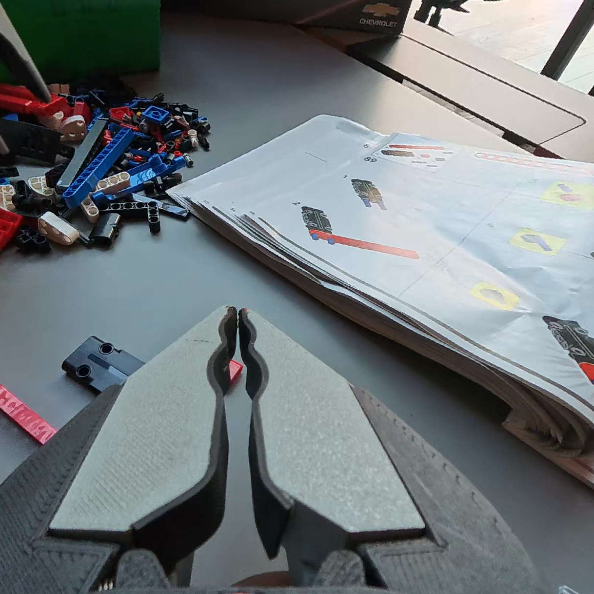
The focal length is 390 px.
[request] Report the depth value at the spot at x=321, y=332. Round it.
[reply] 9 inches
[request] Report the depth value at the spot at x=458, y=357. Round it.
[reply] 8 inches
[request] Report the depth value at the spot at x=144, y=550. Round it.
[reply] 2 inches
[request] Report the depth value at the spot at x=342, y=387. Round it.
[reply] 4 inches
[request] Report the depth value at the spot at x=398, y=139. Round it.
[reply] 15 inches
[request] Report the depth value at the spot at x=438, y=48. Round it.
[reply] 22 inches
